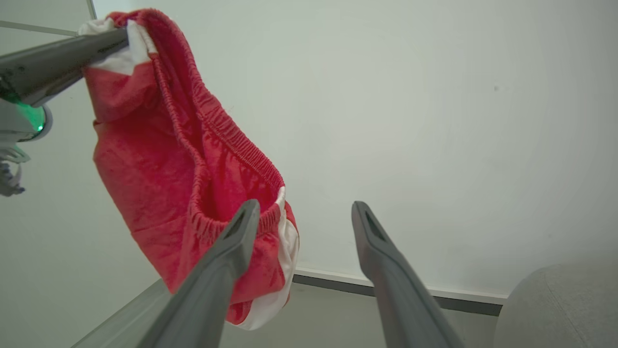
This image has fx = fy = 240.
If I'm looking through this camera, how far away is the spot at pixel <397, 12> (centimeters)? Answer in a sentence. Along the camera's viewing axis, the spot at pixel <397, 12> is 47.9 cm out.
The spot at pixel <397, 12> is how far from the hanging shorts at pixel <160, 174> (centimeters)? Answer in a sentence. The 3D distance between the hanging shorts at pixel <160, 174> and the spot at pixel <397, 12> comes to 56.3 cm.
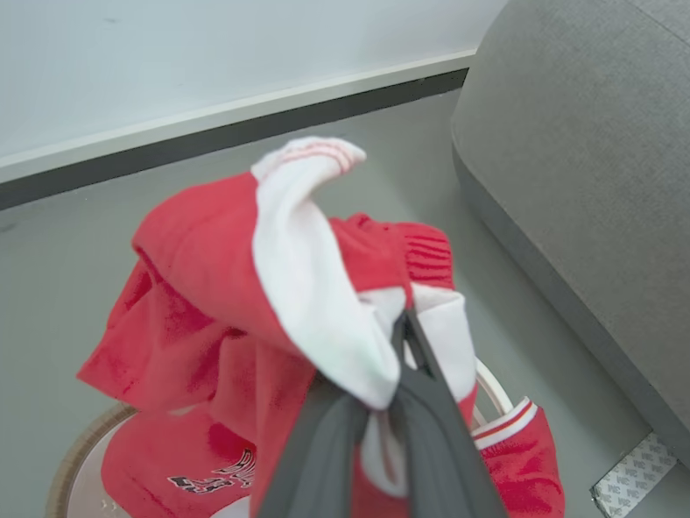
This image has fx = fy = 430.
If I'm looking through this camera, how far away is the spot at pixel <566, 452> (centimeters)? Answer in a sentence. Along the camera's viewing axis, the spot at pixel <566, 452> is 44.4 cm out.
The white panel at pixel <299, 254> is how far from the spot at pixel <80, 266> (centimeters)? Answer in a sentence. The 3D distance between the spot at pixel <80, 266> and the white panel at pixel <299, 254> comes to 52.9 cm.
